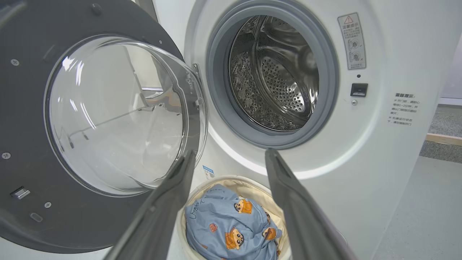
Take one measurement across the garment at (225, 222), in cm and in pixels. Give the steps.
Physical size ≈ 21.2 cm
Opposite edges: (186, 222), (273, 222)
Size in the image = 273 - 186 = 87 px
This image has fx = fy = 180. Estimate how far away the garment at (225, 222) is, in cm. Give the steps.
Distance from the camera = focal length × physical size / size in the image = 180 × 21.2 / 87 = 43.9 cm
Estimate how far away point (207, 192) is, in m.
0.505
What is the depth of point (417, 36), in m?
0.205
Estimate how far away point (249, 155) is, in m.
0.544
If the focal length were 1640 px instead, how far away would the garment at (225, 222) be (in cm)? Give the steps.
Distance from the camera = focal length × physical size / size in the image = 1640 × 21.2 / 87 = 399.6 cm
